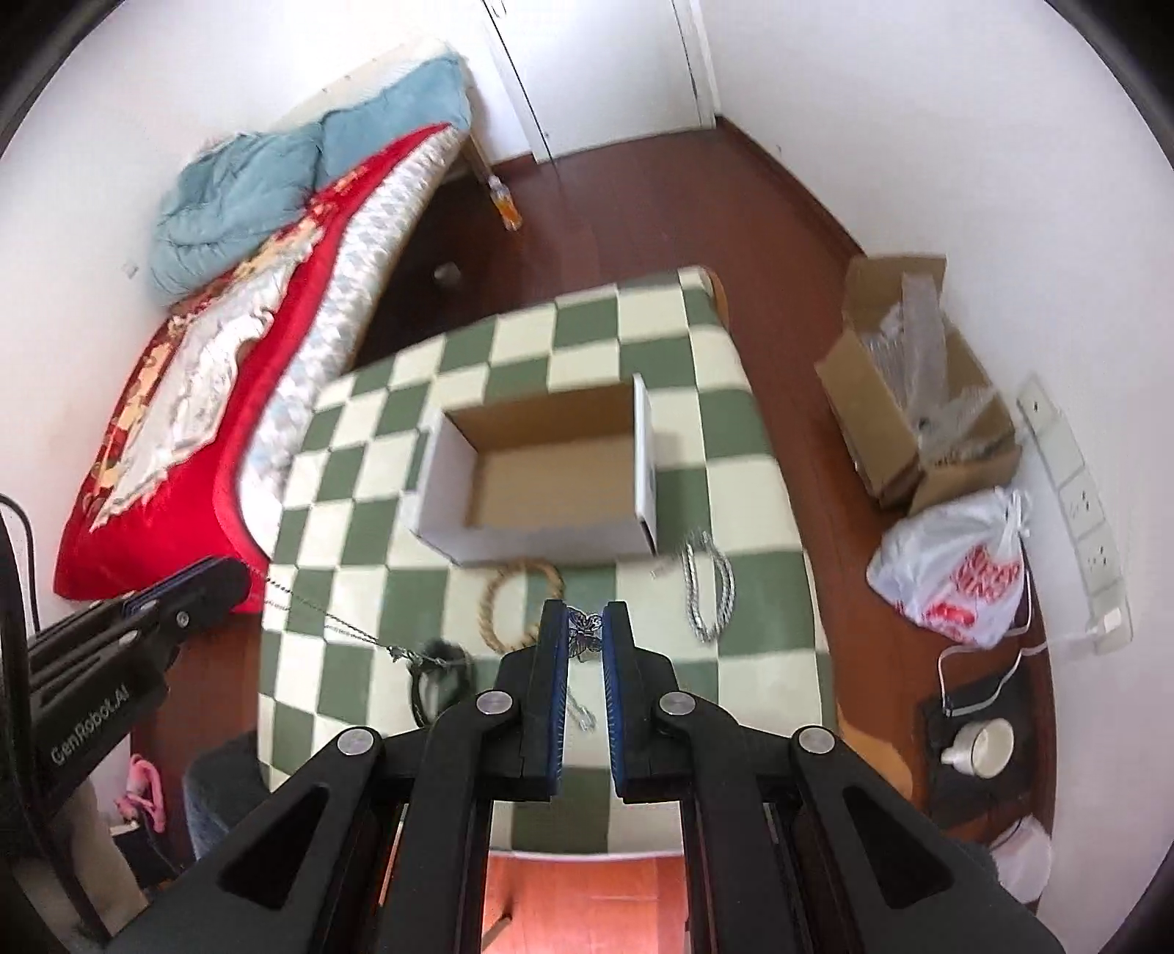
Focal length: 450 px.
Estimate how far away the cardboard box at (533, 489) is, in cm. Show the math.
Real span ~ 12.9 cm
Endpoints: (526, 397), (539, 557)
Apparent span = sqrt((539 - 526)**2 + (557 - 397)**2) = 161 px
Distance = focal length * real span / apparent span = 450 * 12.9 / 161 = 36.1 cm
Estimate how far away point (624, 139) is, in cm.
167.0
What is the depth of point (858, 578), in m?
0.658
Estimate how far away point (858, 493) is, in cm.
72.1
